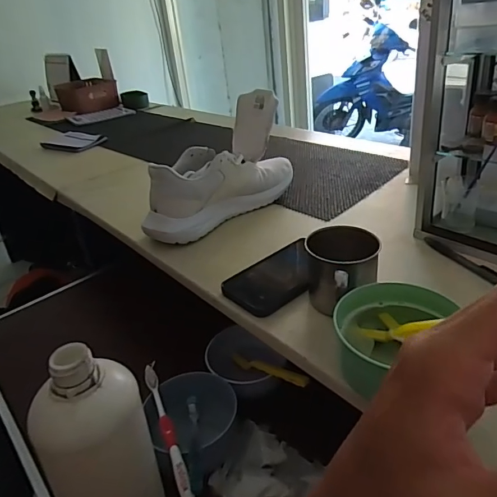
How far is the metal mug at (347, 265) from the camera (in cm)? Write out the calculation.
Endpoints: (331, 226), (331, 316)
True size ≈ 9.6 cm
Apparent size = 316 - 226 = 90 px
Focal length ≈ 430 px
Distance from the camera = focal length * true size / apparent size = 430 * 9.6 / 90 = 45.9 cm
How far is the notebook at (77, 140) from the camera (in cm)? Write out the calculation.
Endpoints: (42, 141), (100, 144)
True size ≈ 17.0 cm
Apparent size = sqrt((100 - 42)^2 + (144 - 141)^2) = 58 px
Distance from the camera = focal length * true size / apparent size = 430 * 17.0 / 58 = 126.0 cm
